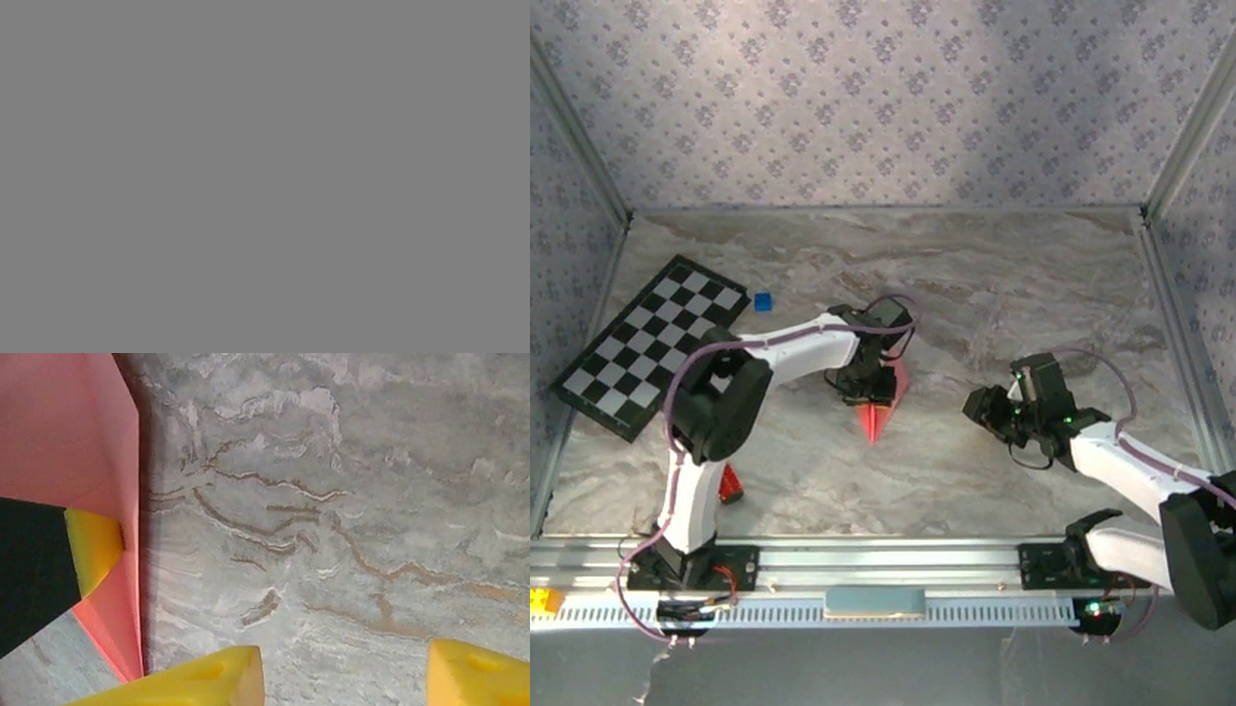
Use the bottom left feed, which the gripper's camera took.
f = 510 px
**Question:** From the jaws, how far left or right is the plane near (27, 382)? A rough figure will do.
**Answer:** Left by 149 millimeters.

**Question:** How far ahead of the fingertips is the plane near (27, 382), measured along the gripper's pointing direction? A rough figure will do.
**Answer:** Approximately 167 millimeters.

